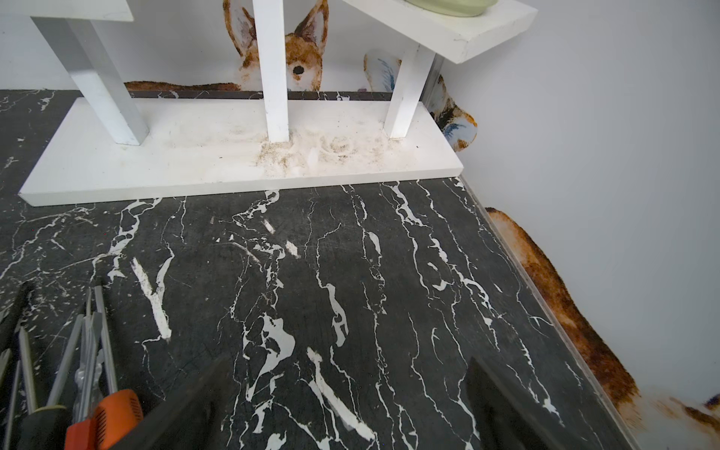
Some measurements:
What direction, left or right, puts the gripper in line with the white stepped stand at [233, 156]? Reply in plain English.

left

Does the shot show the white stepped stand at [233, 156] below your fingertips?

No.

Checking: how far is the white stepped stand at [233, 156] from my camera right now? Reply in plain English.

The depth is 11.3 inches.

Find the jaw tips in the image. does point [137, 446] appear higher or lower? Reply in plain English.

In the image, point [137, 446] appears lower than the jaw tips.

